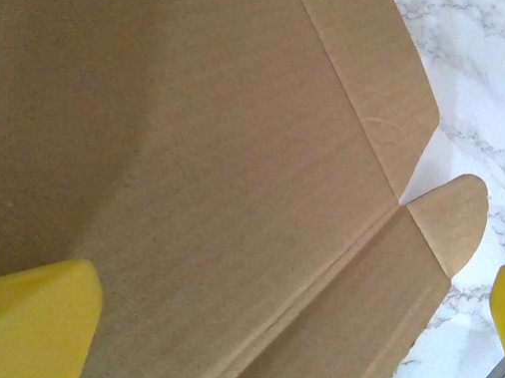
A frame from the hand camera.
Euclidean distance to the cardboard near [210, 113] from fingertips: 6.9 cm
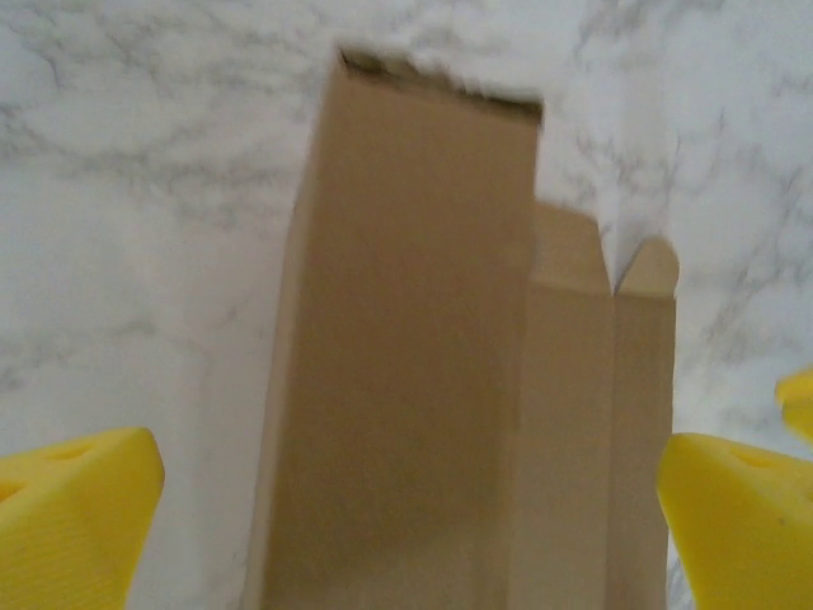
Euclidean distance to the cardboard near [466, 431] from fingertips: 1.7 cm
